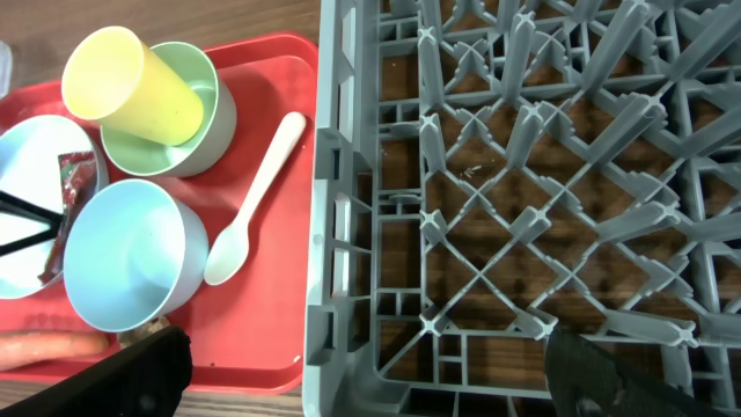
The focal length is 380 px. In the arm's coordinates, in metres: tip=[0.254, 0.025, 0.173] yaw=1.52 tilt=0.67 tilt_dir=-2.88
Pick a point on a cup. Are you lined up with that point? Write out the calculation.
Cup: pixel (124, 92)
Where the gripper would land if lowered straight down: (424, 309)
Gap right in the picture ≈ -0.228 m
Gap up in the picture ≈ 0.163 m
Picture right, in the arm's axes = (cos(yaw), sin(yaw)) = (cos(1.52), sin(1.52)) = (0.051, 0.999)
Picture up, in the arm's axes = (-sin(yaw), cos(yaw)) = (-0.999, 0.051)
Move = gap right × picture right + gap up × picture up = -0.228 × (0.051, 0.999) + 0.163 × (-0.999, 0.051) = (-0.174, -0.219) m
Goal = tip + move = (0.254, 0.025) + (-0.174, -0.219) = (0.080, -0.194) m
Length of the move = √((-0.174)² + (-0.219)²) = 0.280 m
Lined up (within 0.02 m)? 0.280 ≥ 0.02, so no
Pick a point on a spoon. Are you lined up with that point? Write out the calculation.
Spoon: pixel (229, 250)
Where the gripper would land if lowered straight down: (424, 309)
Gap right in the picture ≈ -0.160 m
Gap up in the picture ≈ 0.043 m
Picture right, in the arm's axes = (cos(yaw), sin(yaw)) = (cos(1.52), sin(1.52)) = (0.051, 0.999)
Picture up, in the arm's axes = (-sin(yaw), cos(yaw)) = (-0.999, 0.051)
Move = gap right × picture right + gap up × picture up = -0.160 × (0.051, 0.999) + 0.043 × (-0.999, 0.051) = (-0.051, -0.158) m
Goal = tip + move = (0.254, 0.025) + (-0.051, -0.158) = (0.203, -0.133) m
Length of the move = √((-0.051)² + (-0.158)²) = 0.166 m
Lined up (within 0.02 m)? 0.166 ≥ 0.02, so no
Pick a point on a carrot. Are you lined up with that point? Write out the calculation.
Carrot: pixel (27, 346)
Where the gripper would land if lowered straight down: (424, 309)
Gap right in the picture ≈ -0.348 m
Gap up in the picture ≈ -0.041 m
Picture right, in the arm's axes = (cos(yaw), sin(yaw)) = (cos(1.52), sin(1.52)) = (0.051, 0.999)
Picture up, in the arm's axes = (-sin(yaw), cos(yaw)) = (-0.999, 0.051)
Move = gap right × picture right + gap up × picture up = -0.348 × (0.051, 0.999) + (-0.041) × (-0.999, 0.051) = (0.023, -0.350) m
Goal = tip + move = (0.254, 0.025) + (0.023, -0.350) = (0.277, -0.325) m
Length of the move = √(0.023² + (-0.350)²) = 0.351 m
Lined up (within 0.02 m)? 0.351 ≥ 0.02, so no
